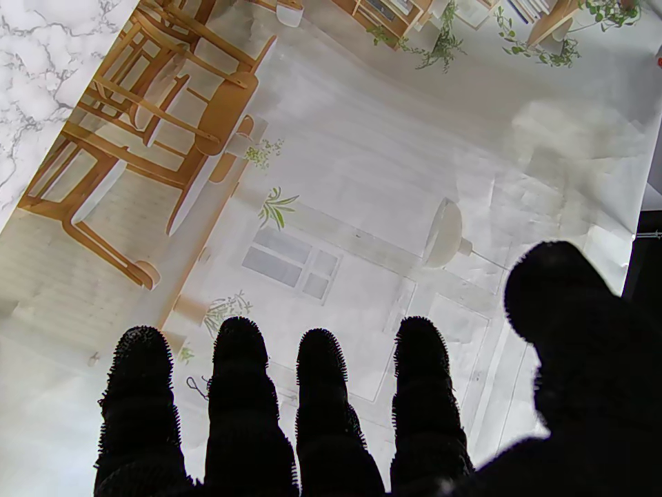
Q1. Which sits in front relative to the camera, the spot at (x=37, y=27) or the spot at (x=372, y=379)?
A1. The spot at (x=37, y=27)

Q2. Which sits in front relative to the camera, the spot at (x=654, y=173) or the spot at (x=532, y=83)?
A2. The spot at (x=532, y=83)

Q3. The spot at (x=109, y=288) — depth?
A3. 22.2 inches

Q4. Does the gap between the lens and the spot at (x=292, y=337) exceed 20 inches?
A4. Yes

Q5. How far does the camera sit from the spot at (x=114, y=202)?
A5. 23.5 inches

Q6. Report the point-to-point distance between the spot at (x=37, y=27) and the spot at (x=114, y=202).
A6. 13.5 inches

Q7. How far are the spot at (x=292, y=337) and the spot at (x=532, y=83) from each other?
A7. 31.1 inches

